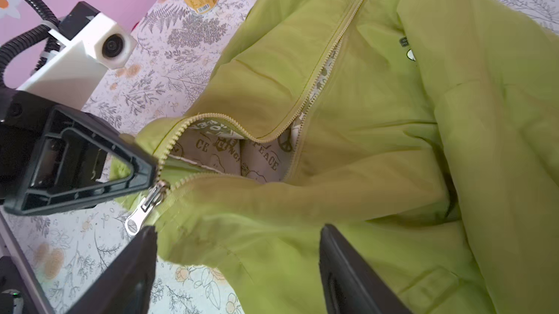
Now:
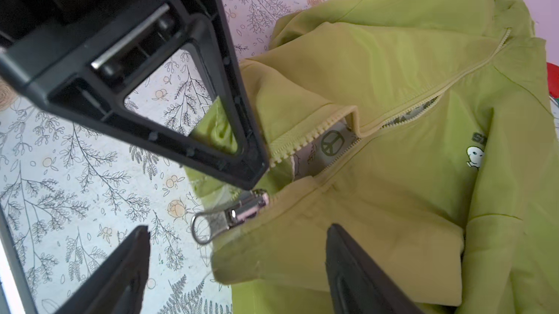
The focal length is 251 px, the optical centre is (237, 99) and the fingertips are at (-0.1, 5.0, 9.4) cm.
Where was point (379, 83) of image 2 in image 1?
[282, 72]
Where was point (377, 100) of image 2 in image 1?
[289, 87]
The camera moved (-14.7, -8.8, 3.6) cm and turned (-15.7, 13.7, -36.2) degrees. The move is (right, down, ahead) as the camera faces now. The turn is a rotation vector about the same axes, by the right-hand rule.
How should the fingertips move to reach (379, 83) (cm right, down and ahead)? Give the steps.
Same point in image 1: (282, 72)
Lens distortion: small
Corrected for the turn = (282, 72) rotated by (15.7, -13.7, 36.2) degrees = (255, 19)
Disparity in x = 255 - 379 = -124 px
Pixels from centre = 255 - 237 = 18 px
Depth = (focal length * move right - pixels from centre * move ahead) / disparity = (251 * (-14.7) - 18 * 3.6) / (-124) = (-3689.7 - 64.8) / (-124) = -3754.5 / (-124) = 30.3 cm
Right of the camera: about 17.2 cm
Down from the camera: about -1.7 cm
From the fingertips = (right, down, depth) - fingertips = (17.2, -1.7, 30.3) - (-0.1, 5.0, 9.4) = (17.3, -6.7, 20.9) cm
If I closed now, would that point be between the fingertips? no
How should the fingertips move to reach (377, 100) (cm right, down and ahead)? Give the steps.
Same point in image 1: (289, 87)
Lens distortion: small
Corrected for the turn = (289, 87) rotated by (15.7, -13.7, 36.2) degrees = (251, 37)
Disparity in x = 251 - 377 = -126 px
Pixels from centre = 251 - 237 = 14 px
Depth = (focal length * move right - pixels from centre * move ahead) / disparity = (251 * (-14.7) - 14 * 3.6) / (-126) = (-3689.7 - 50.4) / (-126) = -3740.1 / (-126) = 29.7 cm
Right of the camera = (x - centre x) * depth / focal length = (377 - 237) * 29.7 / 251 = 16.6 cm
Down from the camera = (y - centre y) * depth / focal length = (100 - 99) * 29.7 / 251 = 0.1 cm
From the fingertips = (right, down, depth) - fingertips = (16.6, 0.1, 29.7) - (-0.1, 5.0, 9.4) = (16.7, -4.9, 20.3) cm
If I closed now, would that point be between the fingertips? no
